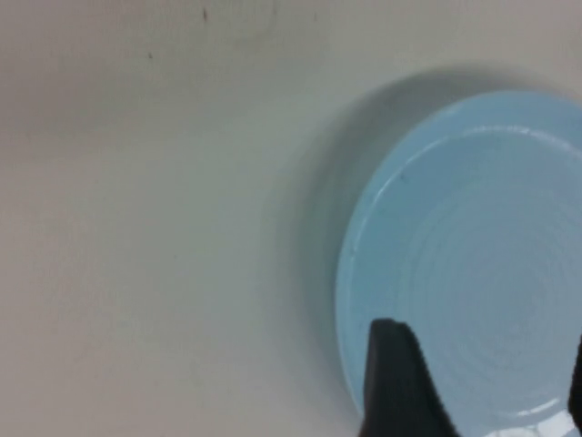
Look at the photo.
Give me the range from the camera to the plate at (472, 237).
Options: 5.2 inches | 9.8 inches | 33.7 inches | 18.1 inches
Answer: 9.8 inches
So how far away from us is point (307, 76) in this picture?
Options: 9.3 inches | 2.2 inches | 4.6 inches | 18.8 inches
Answer: 9.3 inches
Compute the depth of point (45, 95) in camera coordinates.
Options: 4.0 inches | 8.0 inches
Answer: 8.0 inches
In this picture, how far from the camera is point (21, 337)?
Options: 7.4 inches | 1.9 inches | 3.7 inches | 0.9 inches
Answer: 7.4 inches
